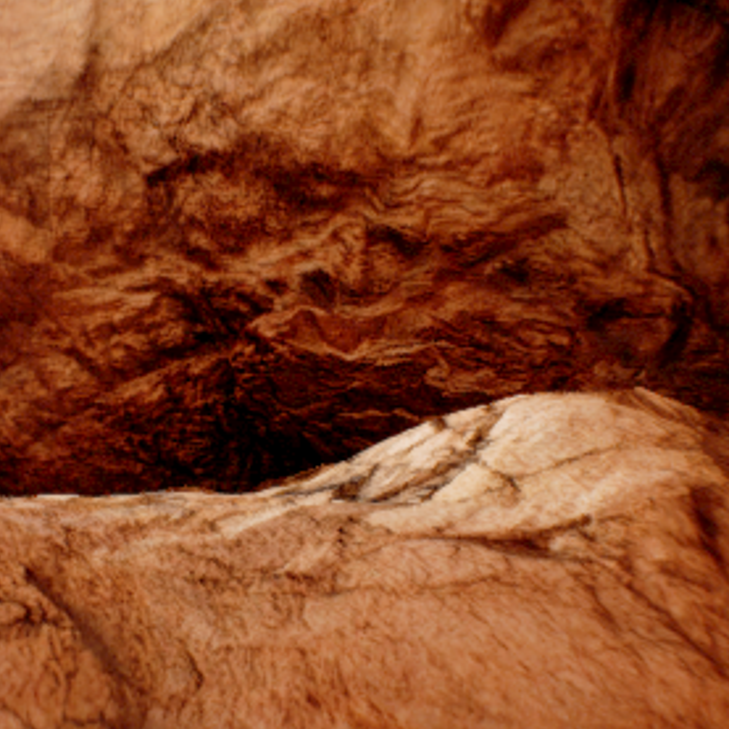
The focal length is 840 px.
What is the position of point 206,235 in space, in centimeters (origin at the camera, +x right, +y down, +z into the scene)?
(-335, -263, 1744)

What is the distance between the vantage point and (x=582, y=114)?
16395mm

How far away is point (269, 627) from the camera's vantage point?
5228 millimetres

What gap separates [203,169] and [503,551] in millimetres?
12429

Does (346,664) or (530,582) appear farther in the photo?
(530,582)

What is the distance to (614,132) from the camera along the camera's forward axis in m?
16.5

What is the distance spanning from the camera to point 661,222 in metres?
16.5

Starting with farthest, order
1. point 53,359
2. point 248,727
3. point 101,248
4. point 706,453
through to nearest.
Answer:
1. point 53,359
2. point 101,248
3. point 706,453
4. point 248,727

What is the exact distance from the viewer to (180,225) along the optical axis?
688 inches

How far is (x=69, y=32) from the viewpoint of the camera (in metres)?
16.0

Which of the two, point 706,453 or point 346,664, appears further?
point 706,453

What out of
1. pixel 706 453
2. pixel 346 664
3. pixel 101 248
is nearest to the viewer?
pixel 346 664

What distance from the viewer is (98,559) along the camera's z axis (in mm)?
5842

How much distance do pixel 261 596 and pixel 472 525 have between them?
70.9 inches

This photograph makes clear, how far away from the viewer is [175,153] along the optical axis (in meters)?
16.5

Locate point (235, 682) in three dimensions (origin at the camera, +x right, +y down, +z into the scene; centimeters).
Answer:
(-79, 193, 488)

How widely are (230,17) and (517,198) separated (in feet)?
20.3

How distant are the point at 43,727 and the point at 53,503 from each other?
7.90ft

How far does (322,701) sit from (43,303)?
15.5 metres

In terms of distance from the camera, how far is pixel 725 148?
16.5 m

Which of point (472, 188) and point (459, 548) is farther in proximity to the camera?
point (472, 188)

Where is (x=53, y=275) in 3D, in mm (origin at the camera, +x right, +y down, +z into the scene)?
(-6803, -1929, 17766)

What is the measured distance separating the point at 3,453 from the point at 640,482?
60.4 ft
